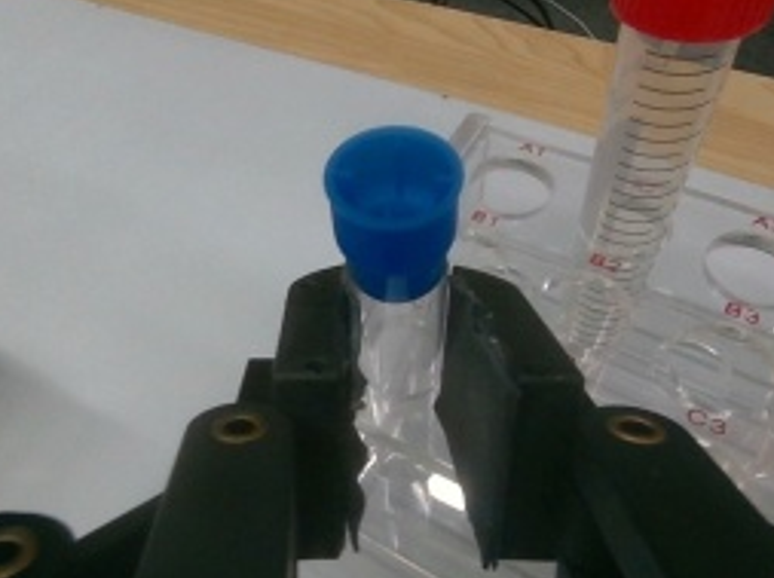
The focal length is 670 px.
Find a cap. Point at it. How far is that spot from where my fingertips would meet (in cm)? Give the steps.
Where the fingertips would meet: pixel (385, 328), depth ≈ 11.2 cm
Cap: pixel (393, 172), depth ≈ 7.2 cm
Forward = object depth − fingertip depth = 7.2 − 11.2 = -4.0 cm
Right of the fingertips ≈ -0.2 cm
Down from the fingertips ≈ -1.9 cm
Distance = √(forward² + right² + down²) = √((-4.0)² + (-0.2)² + (-1.9)²) = 4.4 cm
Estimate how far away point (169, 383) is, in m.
0.201
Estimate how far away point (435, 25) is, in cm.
34.6
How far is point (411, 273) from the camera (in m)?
0.078
